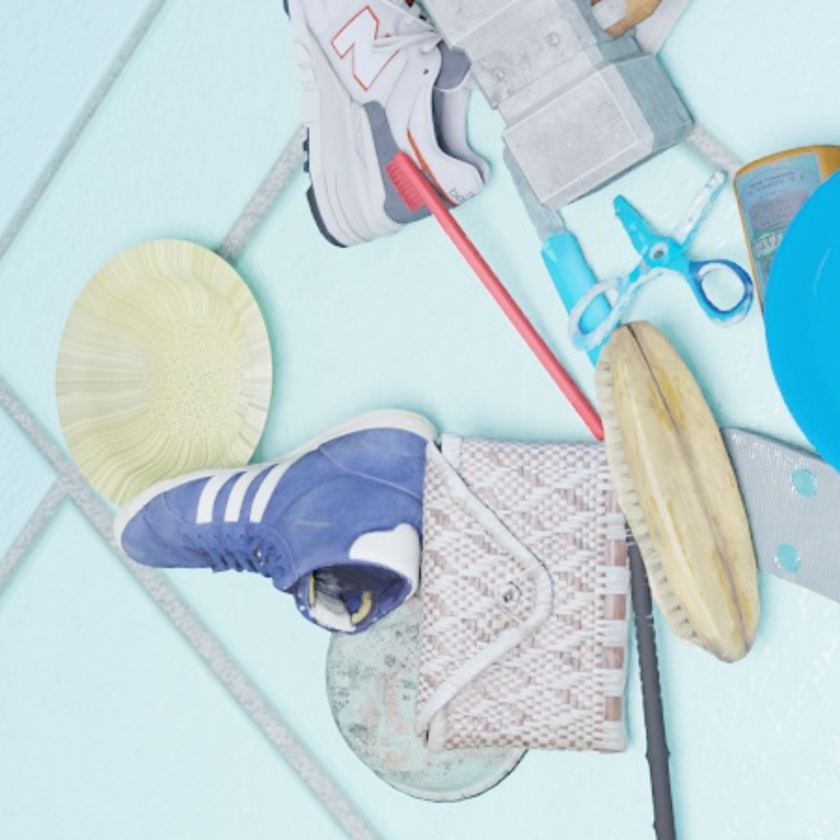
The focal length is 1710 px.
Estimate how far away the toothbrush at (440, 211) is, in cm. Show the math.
Opposite edges: (390, 156), (599, 417)
Real span across the line of sight ≈ 20.1 cm
Span in pixels = √((599 − 390)² + (417 − 156)²) = 334 px
Distance from the camera = focal length × real span / span in pixels = 1710 × 20.1 / 334 = 102.9 cm
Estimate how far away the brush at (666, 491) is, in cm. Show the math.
Opposite edges: (622, 326), (735, 662)
Real span across the line of sight ≈ 19.7 cm
Span in pixels = √((735 − 622)² + (662 − 326)²) = 354 px
Distance from the camera = focal length × real span / span in pixels = 1710 × 19.7 / 354 = 95.2 cm
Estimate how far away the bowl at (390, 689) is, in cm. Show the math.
Opposite edges: (351, 633), (469, 799)
Real span across the line of sight ≈ 12.5 cm
Span in pixels = √((469 − 351)² + (799 − 633)²) = 204 px
Distance from the camera = focal length × real span / span in pixels = 1710 × 12.5 / 204 = 104.8 cm
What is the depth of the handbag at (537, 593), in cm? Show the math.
Opposite edges: (527, 441), (527, 750)
Real span across the line of sight ≈ 17.9 cm
Span in pixels = 750 − 441 = 309 px
Distance from the camera = focal length × real span / span in pixels = 1710 × 17.9 / 309 = 99.1 cm
